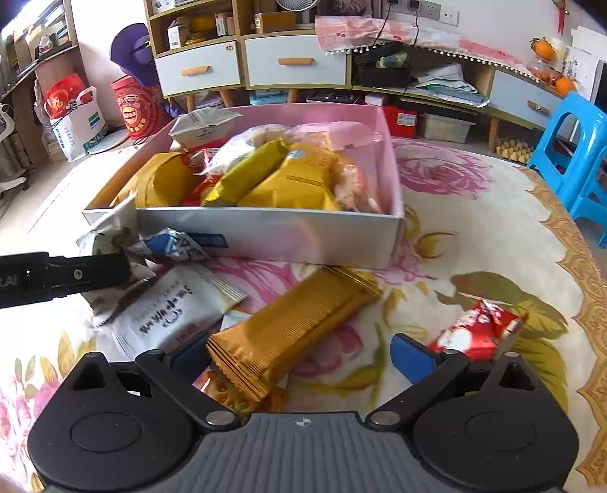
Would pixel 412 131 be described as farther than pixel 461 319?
Yes

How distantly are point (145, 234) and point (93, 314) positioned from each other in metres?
0.077

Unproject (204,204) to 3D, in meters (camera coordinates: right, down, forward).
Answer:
(-0.062, -0.039, 0.164)

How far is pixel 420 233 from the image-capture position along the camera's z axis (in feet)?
0.676

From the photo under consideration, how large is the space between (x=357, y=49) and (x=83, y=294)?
1.008 meters

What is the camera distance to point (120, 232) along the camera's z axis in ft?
0.521

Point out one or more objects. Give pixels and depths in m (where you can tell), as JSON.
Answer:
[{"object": "floral cloth", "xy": [474, 228], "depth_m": 0.209}, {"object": "red packet", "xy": [474, 330], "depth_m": 0.123}, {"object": "long gold packet", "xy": [292, 330], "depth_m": 0.137}, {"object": "blue plastic stool", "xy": [573, 152]}, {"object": "flat white packet", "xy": [171, 311], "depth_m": 0.154}]

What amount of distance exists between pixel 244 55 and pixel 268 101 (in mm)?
227

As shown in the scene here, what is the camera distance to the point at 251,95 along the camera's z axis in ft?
3.218

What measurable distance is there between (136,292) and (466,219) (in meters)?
0.267

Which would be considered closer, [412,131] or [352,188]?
[352,188]

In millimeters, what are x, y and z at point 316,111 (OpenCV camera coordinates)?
(12, -175, 279)

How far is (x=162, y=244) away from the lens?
0.554 ft

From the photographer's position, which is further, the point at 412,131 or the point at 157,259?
the point at 412,131

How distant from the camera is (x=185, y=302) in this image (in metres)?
0.159

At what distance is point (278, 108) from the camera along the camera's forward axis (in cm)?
28.2

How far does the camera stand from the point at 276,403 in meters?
0.124

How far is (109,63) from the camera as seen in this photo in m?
0.957
